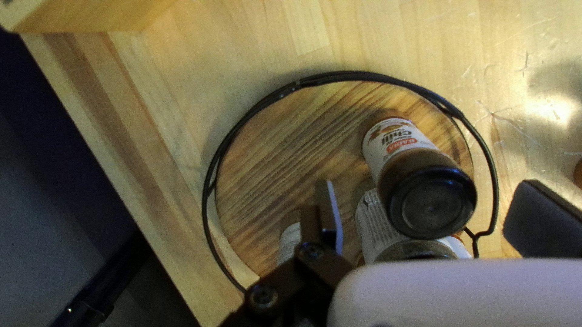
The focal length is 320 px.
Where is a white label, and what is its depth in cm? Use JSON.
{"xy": [393, 136], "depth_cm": 20.3}
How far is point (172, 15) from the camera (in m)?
0.250
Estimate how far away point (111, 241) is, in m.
0.509
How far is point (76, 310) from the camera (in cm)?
42.1
